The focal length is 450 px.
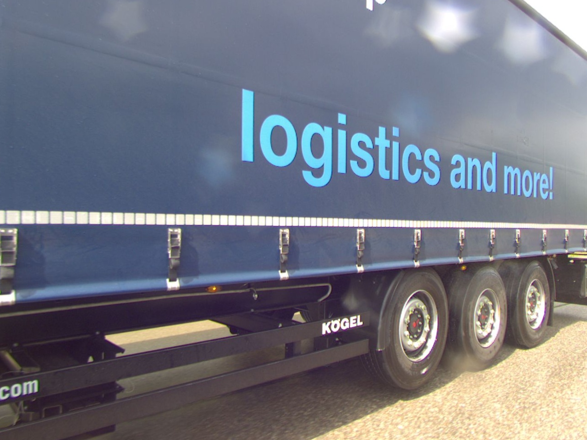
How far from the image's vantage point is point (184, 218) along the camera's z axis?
2.22 metres

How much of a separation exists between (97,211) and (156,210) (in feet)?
0.89

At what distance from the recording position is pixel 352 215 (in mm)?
3058

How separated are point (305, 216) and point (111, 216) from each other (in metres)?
1.17

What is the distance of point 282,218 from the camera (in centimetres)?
264

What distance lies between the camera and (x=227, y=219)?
7.88 feet

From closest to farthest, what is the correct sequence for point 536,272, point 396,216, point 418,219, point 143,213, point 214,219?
point 143,213, point 214,219, point 396,216, point 418,219, point 536,272

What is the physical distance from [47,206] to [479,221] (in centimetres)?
386

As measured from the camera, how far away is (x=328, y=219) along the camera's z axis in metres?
2.90

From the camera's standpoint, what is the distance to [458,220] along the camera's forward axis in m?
4.20

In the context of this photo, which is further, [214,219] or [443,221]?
[443,221]

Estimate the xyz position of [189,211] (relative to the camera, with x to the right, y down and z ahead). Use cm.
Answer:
(-52, -4, 223)

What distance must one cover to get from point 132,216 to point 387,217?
192cm

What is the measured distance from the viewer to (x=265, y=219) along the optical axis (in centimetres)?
255

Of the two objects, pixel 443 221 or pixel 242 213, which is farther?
pixel 443 221

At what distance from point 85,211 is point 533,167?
506cm

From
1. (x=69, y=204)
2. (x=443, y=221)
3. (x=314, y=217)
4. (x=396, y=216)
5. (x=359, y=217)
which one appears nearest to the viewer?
(x=69, y=204)

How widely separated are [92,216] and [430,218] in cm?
279

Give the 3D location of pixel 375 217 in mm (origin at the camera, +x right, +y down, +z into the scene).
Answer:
(573, -20, 3255)

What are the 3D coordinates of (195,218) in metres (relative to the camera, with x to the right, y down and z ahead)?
(-0.49, -0.01, 2.25)

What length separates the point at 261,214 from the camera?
8.33ft

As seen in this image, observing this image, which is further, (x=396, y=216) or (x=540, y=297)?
(x=540, y=297)

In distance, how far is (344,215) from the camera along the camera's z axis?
2.97 m
